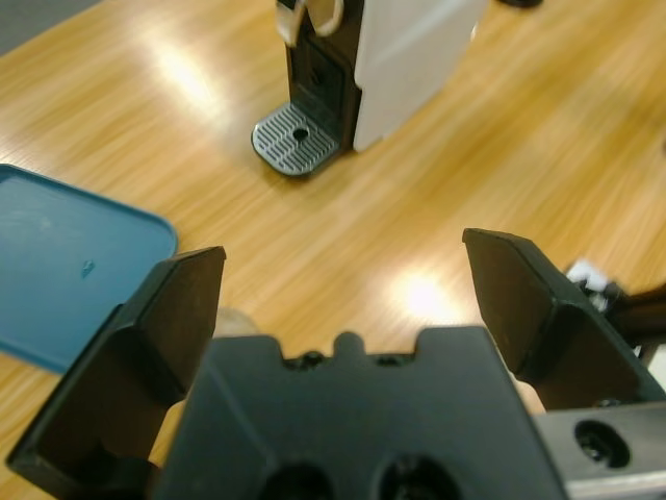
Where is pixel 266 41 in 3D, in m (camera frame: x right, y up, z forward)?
(-0.099, 0.310, 0.416)

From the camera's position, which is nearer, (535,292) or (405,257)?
(535,292)

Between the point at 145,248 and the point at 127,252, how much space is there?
17 mm

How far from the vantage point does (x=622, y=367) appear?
0.196 ft

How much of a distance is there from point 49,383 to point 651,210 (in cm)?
71.0

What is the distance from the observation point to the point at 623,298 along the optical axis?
0.29m

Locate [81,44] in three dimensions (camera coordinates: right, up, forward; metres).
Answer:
(-0.336, 0.294, 0.387)

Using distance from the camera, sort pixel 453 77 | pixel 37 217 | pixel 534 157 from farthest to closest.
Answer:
pixel 453 77 > pixel 534 157 > pixel 37 217

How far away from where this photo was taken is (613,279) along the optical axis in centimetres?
35.5

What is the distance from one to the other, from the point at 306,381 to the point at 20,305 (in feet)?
1.27

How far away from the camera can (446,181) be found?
0.38 m

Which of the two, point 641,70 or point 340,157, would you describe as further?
point 641,70

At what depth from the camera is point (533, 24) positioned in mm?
485

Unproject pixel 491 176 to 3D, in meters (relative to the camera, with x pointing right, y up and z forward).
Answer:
(0.191, 0.118, 0.388)

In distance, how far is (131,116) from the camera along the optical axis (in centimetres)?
36.2

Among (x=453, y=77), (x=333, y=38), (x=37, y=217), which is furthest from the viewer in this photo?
(x=453, y=77)

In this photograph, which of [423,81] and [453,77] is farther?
[453,77]

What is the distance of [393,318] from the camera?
32.4cm

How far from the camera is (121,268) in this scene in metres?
0.31

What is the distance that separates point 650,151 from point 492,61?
26.0cm

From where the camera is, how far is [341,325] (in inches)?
12.49

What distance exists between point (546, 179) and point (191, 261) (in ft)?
1.46

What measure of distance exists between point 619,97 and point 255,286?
1.967ft
